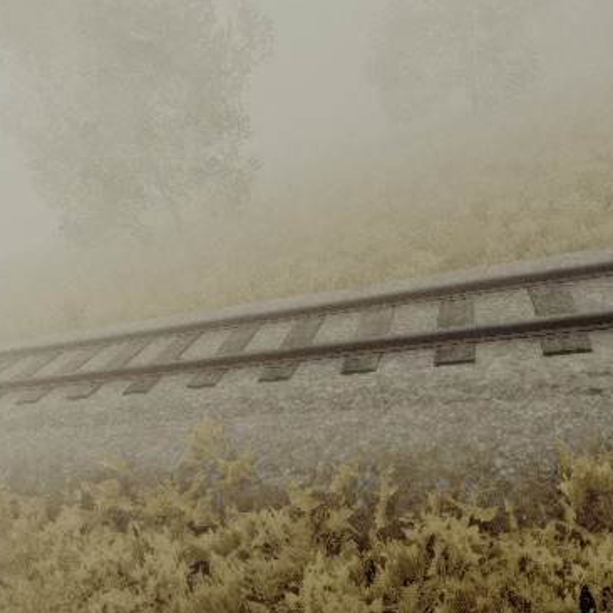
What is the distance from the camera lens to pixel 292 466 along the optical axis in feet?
17.4

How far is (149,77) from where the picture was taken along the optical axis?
1757 cm

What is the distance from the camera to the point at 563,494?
4.38 meters

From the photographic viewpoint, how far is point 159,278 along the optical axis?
1570cm

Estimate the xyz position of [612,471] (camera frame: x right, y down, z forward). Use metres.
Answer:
(2.33, 1.30, 4.23)

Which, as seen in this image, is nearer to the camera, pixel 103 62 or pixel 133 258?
pixel 103 62

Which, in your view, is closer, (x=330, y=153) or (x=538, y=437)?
(x=538, y=437)

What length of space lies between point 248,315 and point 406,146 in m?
20.9

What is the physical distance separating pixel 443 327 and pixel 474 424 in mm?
1982

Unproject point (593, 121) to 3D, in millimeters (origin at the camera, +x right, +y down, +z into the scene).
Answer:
(9907, -6176, 21419)

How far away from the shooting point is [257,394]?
259 inches

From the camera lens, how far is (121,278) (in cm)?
1644

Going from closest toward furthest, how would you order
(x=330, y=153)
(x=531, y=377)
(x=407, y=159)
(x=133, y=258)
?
(x=531, y=377)
(x=133, y=258)
(x=407, y=159)
(x=330, y=153)

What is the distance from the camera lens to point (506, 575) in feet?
11.5

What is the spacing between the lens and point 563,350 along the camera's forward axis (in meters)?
5.79

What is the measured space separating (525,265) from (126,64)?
13.8 m

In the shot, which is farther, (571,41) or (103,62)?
(571,41)

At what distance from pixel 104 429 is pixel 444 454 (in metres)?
4.48

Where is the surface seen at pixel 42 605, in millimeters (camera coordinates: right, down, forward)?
(-2230, 2520, 3974)

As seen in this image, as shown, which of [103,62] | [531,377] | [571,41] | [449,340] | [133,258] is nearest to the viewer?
[531,377]

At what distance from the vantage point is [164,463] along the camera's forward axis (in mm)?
5844

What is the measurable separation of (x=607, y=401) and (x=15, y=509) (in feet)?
21.7

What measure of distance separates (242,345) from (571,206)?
24.9 feet
